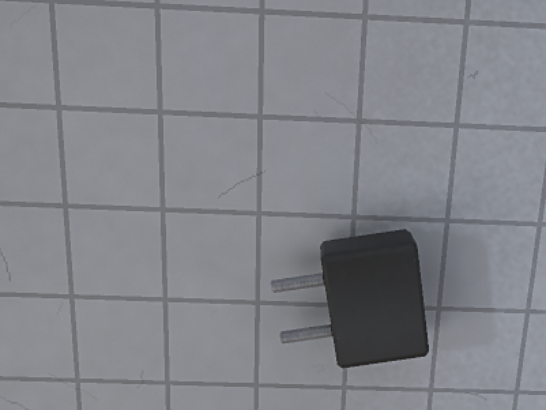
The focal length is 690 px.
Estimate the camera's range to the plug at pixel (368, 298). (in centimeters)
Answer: 22.1
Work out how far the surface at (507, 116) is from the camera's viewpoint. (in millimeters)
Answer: 227
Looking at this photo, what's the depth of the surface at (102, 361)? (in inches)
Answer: 10.0
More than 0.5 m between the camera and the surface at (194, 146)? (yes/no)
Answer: no
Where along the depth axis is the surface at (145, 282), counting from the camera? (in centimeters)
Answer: 24.6
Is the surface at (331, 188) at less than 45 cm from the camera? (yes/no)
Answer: yes
